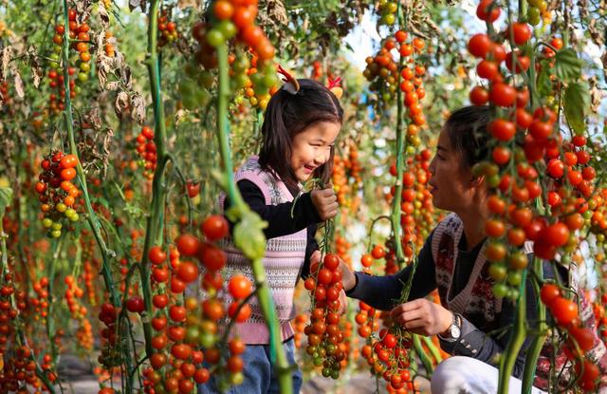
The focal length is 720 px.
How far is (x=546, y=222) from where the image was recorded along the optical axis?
3.07 ft

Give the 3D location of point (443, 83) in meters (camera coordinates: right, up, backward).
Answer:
(0.75, 0.61, -3.86)

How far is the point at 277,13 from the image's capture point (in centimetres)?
178

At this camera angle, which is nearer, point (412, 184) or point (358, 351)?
point (412, 184)

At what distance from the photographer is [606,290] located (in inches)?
96.6

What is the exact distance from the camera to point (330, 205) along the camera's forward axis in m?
1.37

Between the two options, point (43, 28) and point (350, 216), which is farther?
point (350, 216)

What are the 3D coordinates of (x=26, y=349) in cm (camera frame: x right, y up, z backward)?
(-78, -43, -202)

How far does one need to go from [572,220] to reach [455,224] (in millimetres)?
976

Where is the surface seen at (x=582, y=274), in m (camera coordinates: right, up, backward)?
(0.85, -0.24, -2.19)

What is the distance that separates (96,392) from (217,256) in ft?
8.35

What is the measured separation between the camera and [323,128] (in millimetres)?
1777

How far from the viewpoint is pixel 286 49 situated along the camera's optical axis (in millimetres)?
2400

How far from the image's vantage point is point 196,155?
2838 millimetres

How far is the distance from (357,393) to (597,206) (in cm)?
180

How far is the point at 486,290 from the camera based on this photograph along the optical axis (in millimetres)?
1717

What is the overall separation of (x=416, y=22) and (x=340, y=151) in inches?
33.7

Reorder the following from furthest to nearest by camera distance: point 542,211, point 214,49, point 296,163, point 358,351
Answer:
1. point 358,351
2. point 296,163
3. point 542,211
4. point 214,49

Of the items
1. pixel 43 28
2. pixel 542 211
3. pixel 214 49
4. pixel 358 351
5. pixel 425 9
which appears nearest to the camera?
pixel 214 49

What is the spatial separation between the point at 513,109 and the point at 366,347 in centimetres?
116

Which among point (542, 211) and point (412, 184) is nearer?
point (542, 211)

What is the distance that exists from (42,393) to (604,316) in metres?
2.13

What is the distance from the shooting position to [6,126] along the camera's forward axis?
241 cm
